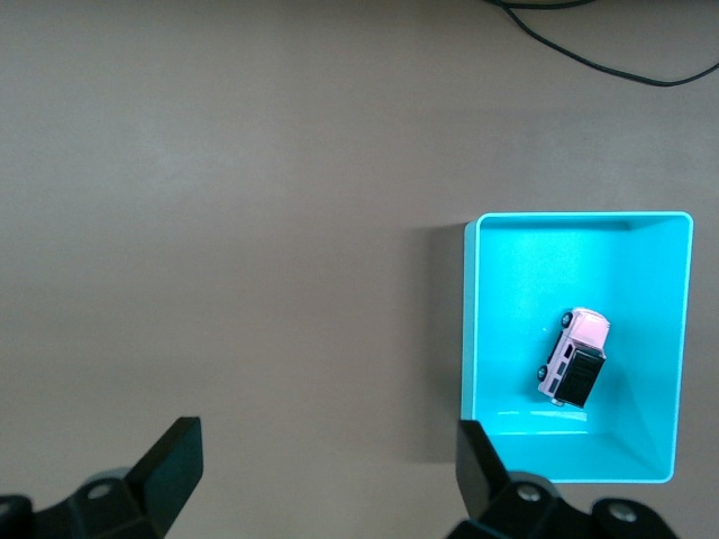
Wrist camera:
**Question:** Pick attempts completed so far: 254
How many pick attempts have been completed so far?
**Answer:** 254 pick attempts

**Question:** How far from the spot at pixel x=485, y=426 is the bin located at x=472, y=327?
**Answer:** approximately 18.2 cm

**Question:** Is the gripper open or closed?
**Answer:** The gripper is open.

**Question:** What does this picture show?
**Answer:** A pink toy car with a black back section lies in a turquoise bin on a plain grayish surface, with black gripper fingers at the bottom and a black cable at the top.

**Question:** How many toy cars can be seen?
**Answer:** There is one toy car.

